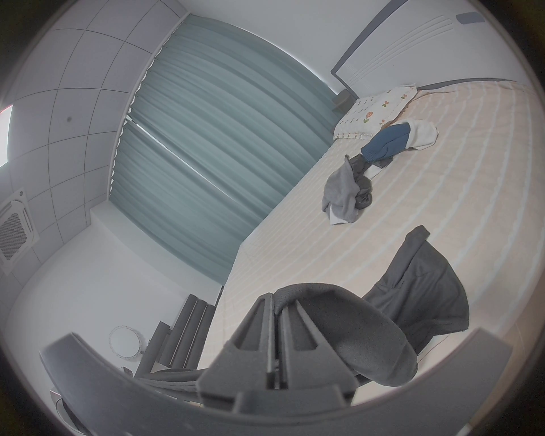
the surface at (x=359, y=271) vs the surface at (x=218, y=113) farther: The surface at (x=218, y=113)
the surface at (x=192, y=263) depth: 7.8 feet
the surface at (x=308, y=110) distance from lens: 4.3 feet
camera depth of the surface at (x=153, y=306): 5.6 feet
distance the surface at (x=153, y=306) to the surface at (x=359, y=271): 9.3 feet
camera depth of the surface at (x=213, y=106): 4.3 feet
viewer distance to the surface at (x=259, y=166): 5.2 feet
